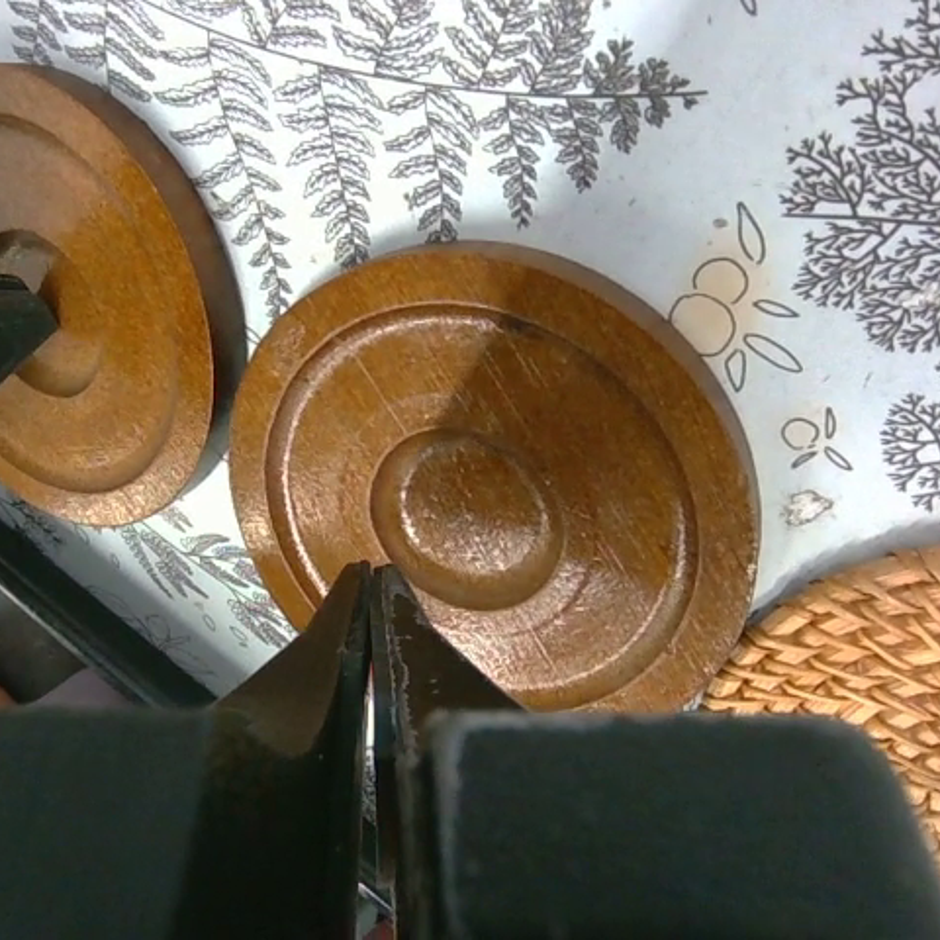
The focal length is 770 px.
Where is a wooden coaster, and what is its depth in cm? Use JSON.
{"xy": [472, 416], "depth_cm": 14.4}
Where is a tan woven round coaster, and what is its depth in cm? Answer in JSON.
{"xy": [886, 647], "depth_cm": 13.2}
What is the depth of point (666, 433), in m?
0.129
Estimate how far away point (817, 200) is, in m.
0.113
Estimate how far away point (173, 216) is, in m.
0.152
